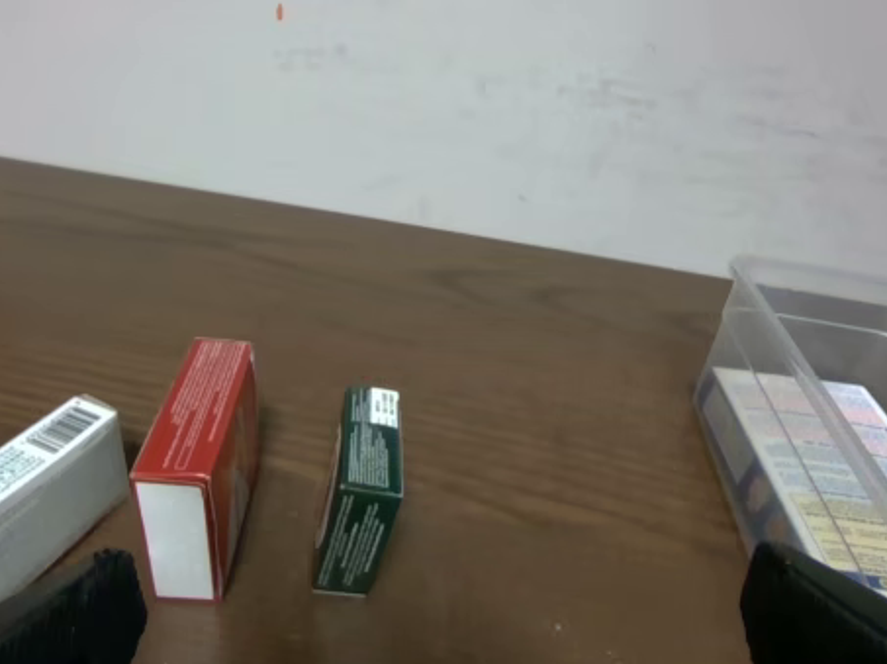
**Question:** Choose right or left: where are the gripper jaws relative to the red box seen at (194,473) in the photo?
A. right B. left
**Answer:** A

**Question:** State which way the container seen at (874,408) must move sideways for it to be horizontally centred in the photo.
A. right B. left
**Answer:** B

**Question:** With respect to the camera, is the red box seen at (194,473) moved farther or closer when it's brought to the container seen at (874,408)?
A. farther B. closer
**Answer:** A

